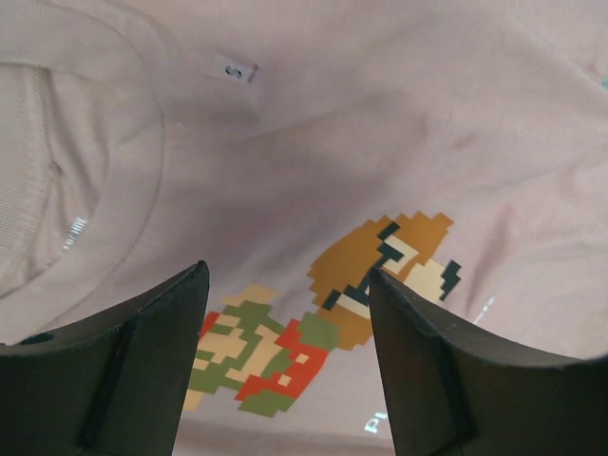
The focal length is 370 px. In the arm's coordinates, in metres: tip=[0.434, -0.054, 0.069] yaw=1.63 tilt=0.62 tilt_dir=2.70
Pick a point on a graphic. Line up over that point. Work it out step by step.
Graphic: at (332, 314)
Spot straight below the gripper: (258, 229)
Gap right in the image ≈ 0.045 m
Gap up in the image ≈ -0.062 m
Image right, in the arm's axes = (cos(yaw), sin(yaw)) = (cos(1.63), sin(1.63)) = (-0.059, 0.998)
Image up, in the arm's axes = (-sin(yaw), cos(yaw)) = (-0.998, -0.059)
Move = gap right × image right + gap up × image up = 0.045 × (-0.059, 0.998) + (-0.062) × (-0.998, -0.059) = (0.059, 0.049) m
Goal = tip + move = (0.434, -0.054) + (0.059, 0.049) = (0.493, -0.005) m
Length of the move = √(0.059² + 0.049²) = 0.077 m
Lined up before the move (within 0.02 m)? 0.077 ≥ 0.02, so no
